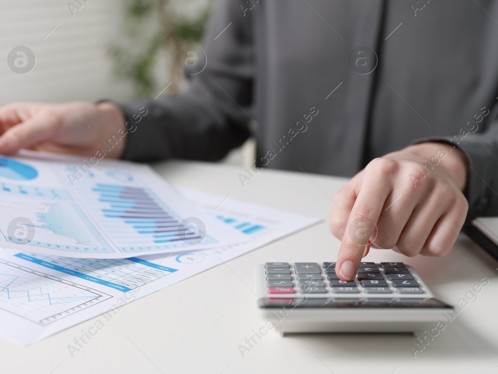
Distance between the calculator keypad at pixel (337, 287) and the calculator at pixel (345, 298) please
Measure in cm.
approximately 1.3 cm
What's the end-to-end length of the calculator keypad in cm?
approximately 9.0 cm
What is the distance between the camera and the calculator in cm?
approximately 38.5 cm
Please report the distance between the lens and the shirt cuff at pixel (479, 175). Measure in cm.
approximately 53.3 cm
